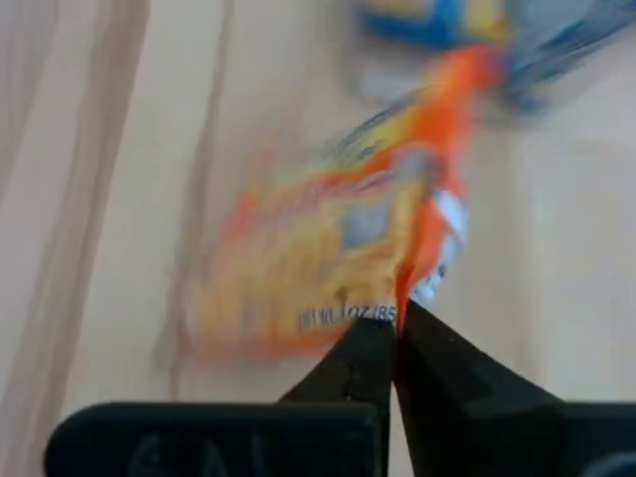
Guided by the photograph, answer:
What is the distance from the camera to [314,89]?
25.6 centimetres

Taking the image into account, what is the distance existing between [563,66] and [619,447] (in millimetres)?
263

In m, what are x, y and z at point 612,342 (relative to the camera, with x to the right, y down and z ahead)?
(0.167, 0.059, 0.231)

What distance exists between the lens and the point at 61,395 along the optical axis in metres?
0.191

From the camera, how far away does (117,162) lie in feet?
0.743

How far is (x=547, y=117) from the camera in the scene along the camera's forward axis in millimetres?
274

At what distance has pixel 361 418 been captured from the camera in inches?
1.36

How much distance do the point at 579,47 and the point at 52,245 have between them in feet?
0.946

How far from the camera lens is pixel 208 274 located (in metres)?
0.214

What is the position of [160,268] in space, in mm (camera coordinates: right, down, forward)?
(-76, 14, 213)

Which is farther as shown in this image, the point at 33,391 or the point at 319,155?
the point at 319,155

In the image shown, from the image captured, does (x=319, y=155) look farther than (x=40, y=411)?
Yes

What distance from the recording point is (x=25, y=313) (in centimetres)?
20.0

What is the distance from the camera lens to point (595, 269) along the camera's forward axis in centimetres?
24.4

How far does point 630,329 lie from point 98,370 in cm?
28.0

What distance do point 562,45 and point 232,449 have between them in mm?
272

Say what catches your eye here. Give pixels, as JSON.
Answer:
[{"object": "packet", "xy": [317, 265]}]
